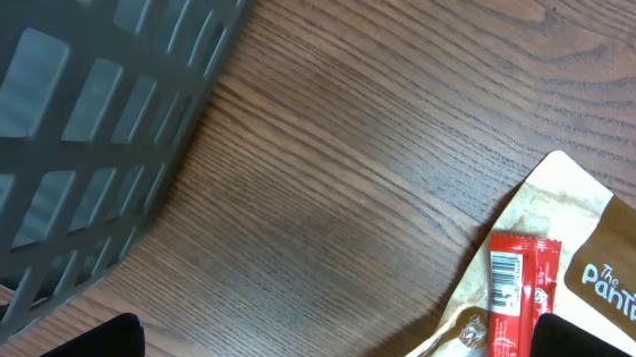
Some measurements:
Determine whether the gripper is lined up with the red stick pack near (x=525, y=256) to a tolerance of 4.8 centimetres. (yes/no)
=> No.
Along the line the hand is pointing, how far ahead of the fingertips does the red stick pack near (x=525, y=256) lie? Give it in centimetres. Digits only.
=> 9.1
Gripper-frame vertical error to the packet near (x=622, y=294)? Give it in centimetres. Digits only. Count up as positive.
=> -5.7
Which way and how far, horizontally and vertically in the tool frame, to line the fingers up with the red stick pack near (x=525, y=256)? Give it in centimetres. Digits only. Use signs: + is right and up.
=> (10.3, -3.7)
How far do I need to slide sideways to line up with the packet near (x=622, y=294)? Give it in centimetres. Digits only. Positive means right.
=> 15.8
